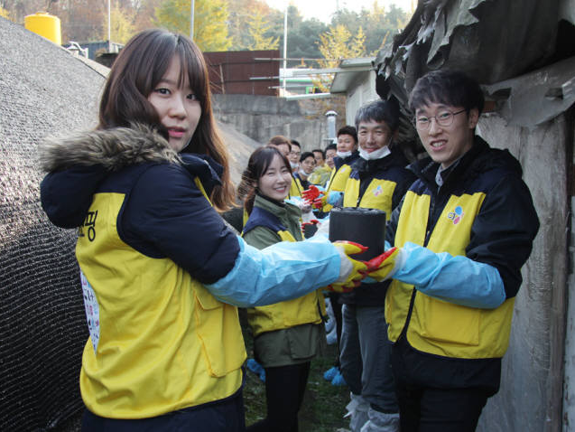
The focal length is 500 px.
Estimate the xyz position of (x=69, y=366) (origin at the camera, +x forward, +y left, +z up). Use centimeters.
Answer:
(249, 110, -75)

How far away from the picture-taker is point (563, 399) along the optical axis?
239cm

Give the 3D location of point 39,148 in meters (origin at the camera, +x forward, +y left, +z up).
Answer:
(1.45, 0.72, 0.20)

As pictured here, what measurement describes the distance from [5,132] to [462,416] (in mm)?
2691

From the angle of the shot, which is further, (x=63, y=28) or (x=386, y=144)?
(x=63, y=28)

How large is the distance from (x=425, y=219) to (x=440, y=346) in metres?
0.56

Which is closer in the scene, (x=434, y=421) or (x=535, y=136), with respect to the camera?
(x=434, y=421)

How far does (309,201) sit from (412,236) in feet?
8.42

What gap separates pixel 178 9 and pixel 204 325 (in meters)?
28.1

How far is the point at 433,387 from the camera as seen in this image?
2.05 metres

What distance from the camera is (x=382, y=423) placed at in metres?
2.94

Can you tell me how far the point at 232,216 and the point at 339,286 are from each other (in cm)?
352

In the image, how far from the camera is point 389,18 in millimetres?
54469

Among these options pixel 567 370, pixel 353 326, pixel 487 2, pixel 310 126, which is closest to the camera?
pixel 487 2

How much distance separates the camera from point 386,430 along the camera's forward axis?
2928mm

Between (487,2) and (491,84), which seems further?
(491,84)

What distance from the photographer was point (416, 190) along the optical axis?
7.82 ft

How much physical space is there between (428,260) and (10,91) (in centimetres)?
291

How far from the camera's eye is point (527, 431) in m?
2.60

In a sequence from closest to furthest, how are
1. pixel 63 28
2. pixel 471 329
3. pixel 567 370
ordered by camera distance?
pixel 471 329 → pixel 567 370 → pixel 63 28

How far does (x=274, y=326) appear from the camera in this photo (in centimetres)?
269

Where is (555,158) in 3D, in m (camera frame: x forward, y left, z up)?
(2.43, -1.32, 0.28)

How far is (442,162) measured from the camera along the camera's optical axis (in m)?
2.21
